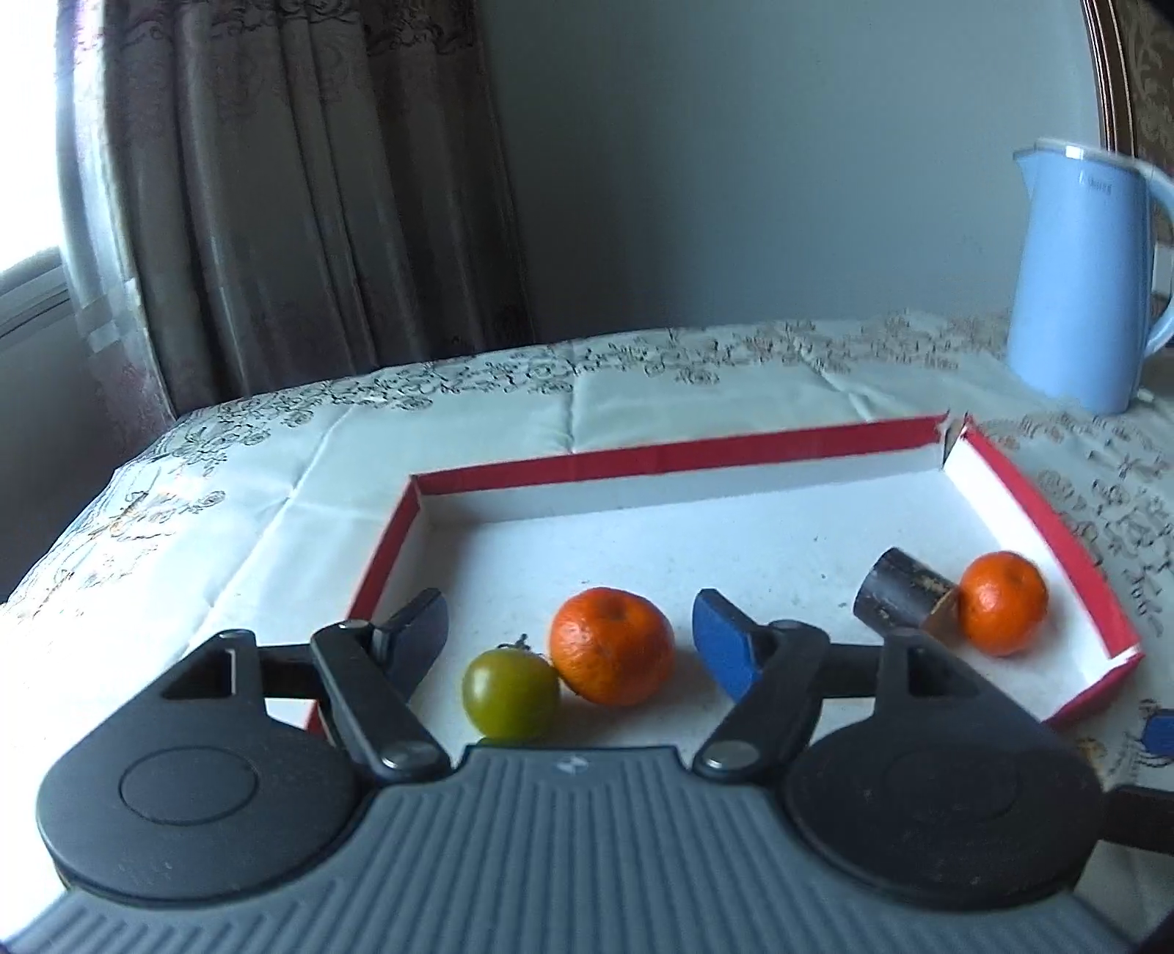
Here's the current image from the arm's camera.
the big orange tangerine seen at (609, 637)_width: 0.044 m
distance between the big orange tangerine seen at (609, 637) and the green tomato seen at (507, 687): 0.038 m
